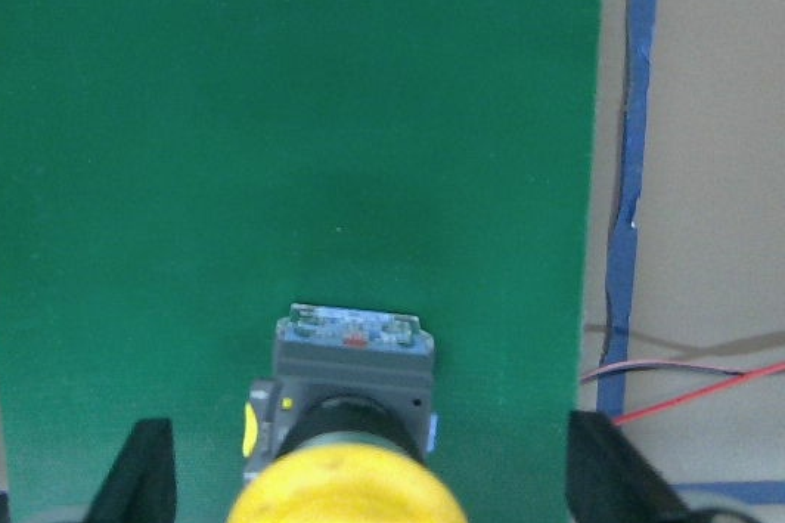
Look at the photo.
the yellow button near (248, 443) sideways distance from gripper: Left: 28 millimeters.
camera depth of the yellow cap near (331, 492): 125 millimeters.
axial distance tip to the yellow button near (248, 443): 9 millimeters.
